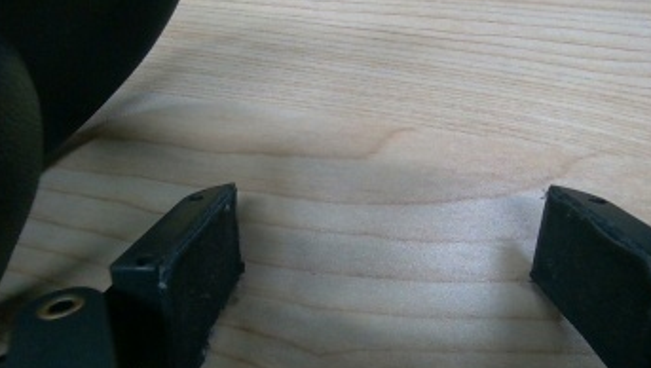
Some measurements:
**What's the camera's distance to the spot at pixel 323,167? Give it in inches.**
4.7 inches.

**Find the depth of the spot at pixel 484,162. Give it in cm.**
11.9 centimetres.

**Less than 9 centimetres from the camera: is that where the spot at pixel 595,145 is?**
No.

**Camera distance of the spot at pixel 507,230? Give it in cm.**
10.8 centimetres.

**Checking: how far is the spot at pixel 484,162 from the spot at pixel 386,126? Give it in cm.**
3.1 centimetres.

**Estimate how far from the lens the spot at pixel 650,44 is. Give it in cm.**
13.9 centimetres.

